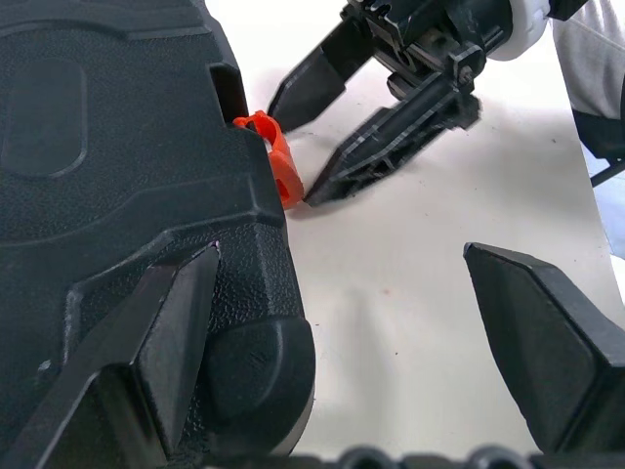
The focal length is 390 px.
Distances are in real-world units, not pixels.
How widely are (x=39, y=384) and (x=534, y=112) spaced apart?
29.0 centimetres

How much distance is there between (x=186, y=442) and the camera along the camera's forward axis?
3.26 inches

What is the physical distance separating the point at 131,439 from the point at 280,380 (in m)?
0.038

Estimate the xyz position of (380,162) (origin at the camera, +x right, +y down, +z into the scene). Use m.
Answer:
(0.028, -0.030, 0.157)

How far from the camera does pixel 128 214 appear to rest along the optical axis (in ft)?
0.347

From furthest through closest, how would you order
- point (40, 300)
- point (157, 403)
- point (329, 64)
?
point (329, 64) > point (40, 300) > point (157, 403)

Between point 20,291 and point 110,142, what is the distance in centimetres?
5.1

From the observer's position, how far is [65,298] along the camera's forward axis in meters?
0.090

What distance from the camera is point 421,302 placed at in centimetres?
16.4

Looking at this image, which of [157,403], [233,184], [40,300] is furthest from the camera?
[233,184]

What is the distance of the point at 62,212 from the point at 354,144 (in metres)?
0.101

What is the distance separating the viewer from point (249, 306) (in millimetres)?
101

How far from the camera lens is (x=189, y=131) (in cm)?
13.0

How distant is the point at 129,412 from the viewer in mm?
61

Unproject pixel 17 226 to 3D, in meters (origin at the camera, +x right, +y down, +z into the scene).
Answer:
(-0.078, -0.003, 0.102)

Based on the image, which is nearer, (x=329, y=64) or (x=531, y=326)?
(x=531, y=326)

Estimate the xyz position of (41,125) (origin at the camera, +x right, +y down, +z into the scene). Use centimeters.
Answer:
(-8.7, -3.6, 12.4)

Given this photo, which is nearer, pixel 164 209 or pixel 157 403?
pixel 157 403

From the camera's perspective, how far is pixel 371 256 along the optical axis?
17.2cm

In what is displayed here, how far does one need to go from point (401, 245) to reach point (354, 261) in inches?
0.96

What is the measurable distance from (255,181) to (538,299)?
0.084 m

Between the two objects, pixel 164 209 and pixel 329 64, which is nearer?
pixel 164 209

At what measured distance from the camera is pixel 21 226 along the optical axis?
0.101 metres
